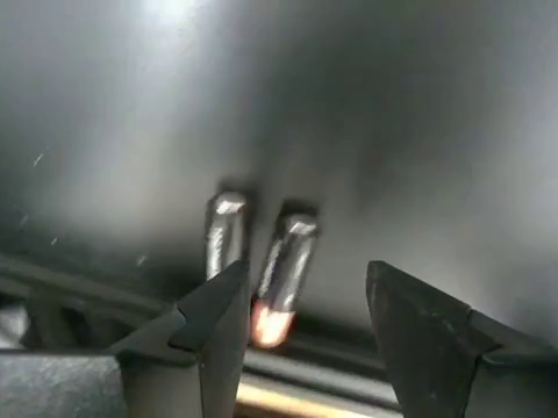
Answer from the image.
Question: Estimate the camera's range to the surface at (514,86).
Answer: 10.2 centimetres

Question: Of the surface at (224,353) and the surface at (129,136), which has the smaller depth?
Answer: the surface at (224,353)

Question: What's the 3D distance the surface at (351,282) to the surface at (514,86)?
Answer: 7.7 centimetres

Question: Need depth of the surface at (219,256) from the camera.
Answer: 11.9 centimetres

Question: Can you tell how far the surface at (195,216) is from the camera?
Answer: 12.6 centimetres

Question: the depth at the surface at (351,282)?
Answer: 13.4 centimetres

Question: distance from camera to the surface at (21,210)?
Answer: 13.0 centimetres

